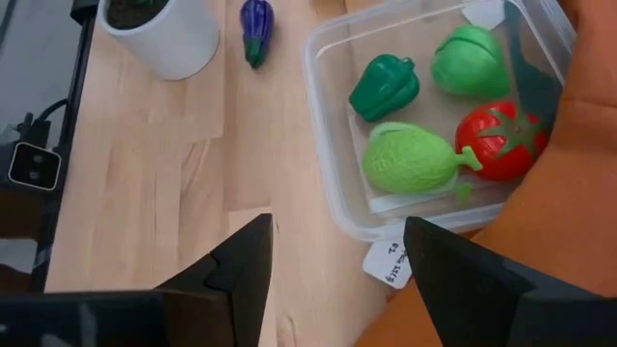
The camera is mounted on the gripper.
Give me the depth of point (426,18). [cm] 30.1 centimetres
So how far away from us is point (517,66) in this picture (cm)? 25.2 centimetres
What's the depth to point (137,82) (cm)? 37.1 centimetres
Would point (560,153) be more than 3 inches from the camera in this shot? yes
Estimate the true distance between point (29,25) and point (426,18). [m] 0.568 metres
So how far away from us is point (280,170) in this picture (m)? 0.288 metres
